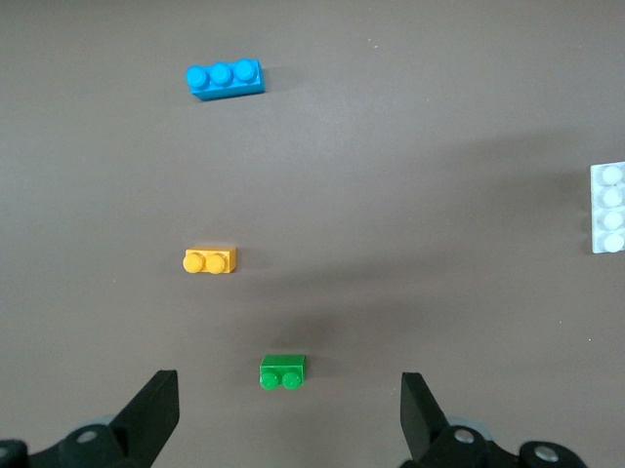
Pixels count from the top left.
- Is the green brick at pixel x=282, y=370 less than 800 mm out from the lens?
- Yes.
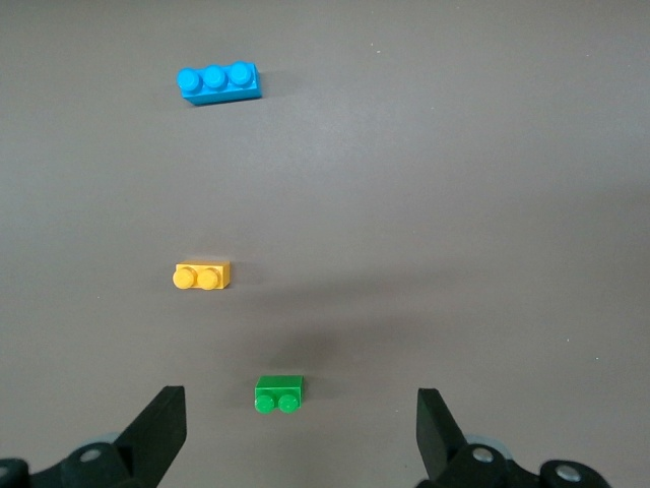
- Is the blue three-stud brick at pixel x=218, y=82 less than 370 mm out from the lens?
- No.
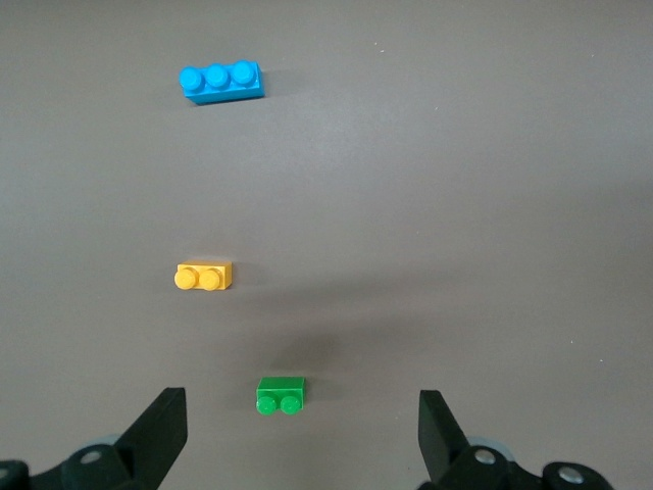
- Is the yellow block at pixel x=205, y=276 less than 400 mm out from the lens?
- No.
